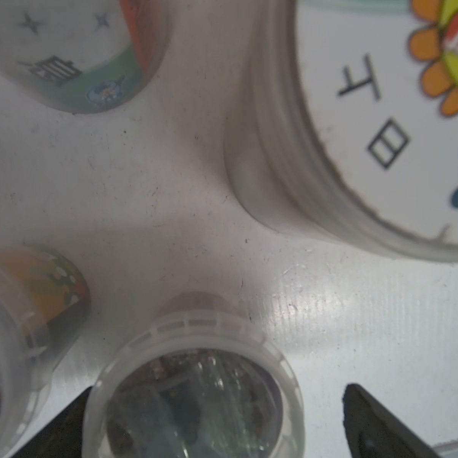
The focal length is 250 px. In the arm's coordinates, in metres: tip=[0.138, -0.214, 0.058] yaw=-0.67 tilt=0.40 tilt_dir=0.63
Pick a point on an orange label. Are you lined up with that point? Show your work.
Orange label: pixel (39, 284)
Where the gripper would land: (212, 391)
Gap right in the picture ≈ -0.061 m
Gap up in the picture ≈ 0.037 m
Picture right, in the arm's axes = (cos(yaw), sin(yaw)) = (cos(-0.67), sin(-0.67)) = (0.784, -0.621)
Picture up, in the arm's axes = (-sin(yaw), cos(yaw)) = (0.621, 0.784)
Move = gap right · picture right + gap up · picture up = -0.061 · (0.784, -0.621) + 0.037 · (0.621, 0.784) = (-0.025, 0.067) m
Goal = tip + move = (0.138, -0.214) + (-0.025, 0.067) = (0.113, -0.147) m
Length of the move = √((-0.025)² + 0.067²) = 0.072 m
Lined up (within 0.02 m)? 0.072 ≥ 0.02, so no
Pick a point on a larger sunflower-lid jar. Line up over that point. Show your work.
Larger sunflower-lid jar: pixel (416, 119)
Where the gripper would land: (212, 391)
Gap right in the picture ≈ 0.034 m
Gap up in the picture ≈ 0.077 m
Picture right, in the arm's axes = (cos(yaw), sin(yaw)) = (cos(-0.67), sin(-0.67)) = (0.784, -0.621)
Picture up, in the arm's axes = (-sin(yaw), cos(yaw)) = (0.621, 0.784)
Move = gap right · picture right + gap up · picture up = 0.034 · (0.784, -0.621) + 0.077 · (0.621, 0.784) = (0.074, 0.039) m
Goal = tip + move = (0.138, -0.214) + (0.074, 0.039) = (0.212, -0.175) m
Length of the move = √(0.074² + 0.039²) = 0.084 m
Lined up to begin with (within 0.02 m)? 0.084 ≥ 0.02, so no
